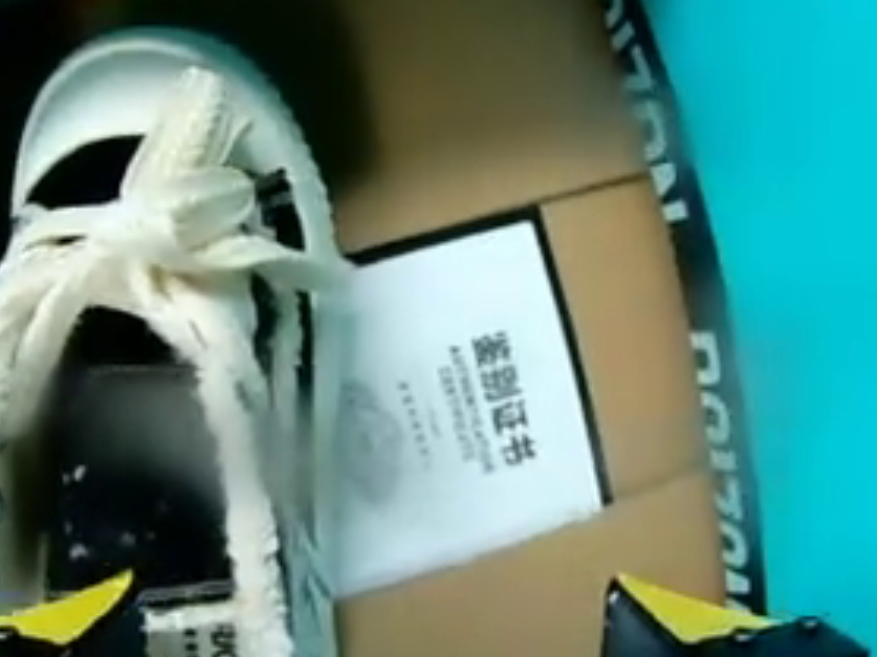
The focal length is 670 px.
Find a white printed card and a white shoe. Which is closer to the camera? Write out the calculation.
White printed card: pixel (457, 413), depth ~ 22.8 cm
White shoe: pixel (143, 463), depth ~ 15.5 cm
Compare the depths: 15.5 < 22.8
Answer: white shoe
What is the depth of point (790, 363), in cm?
17.4
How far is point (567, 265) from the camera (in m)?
0.224
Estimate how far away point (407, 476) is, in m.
0.229
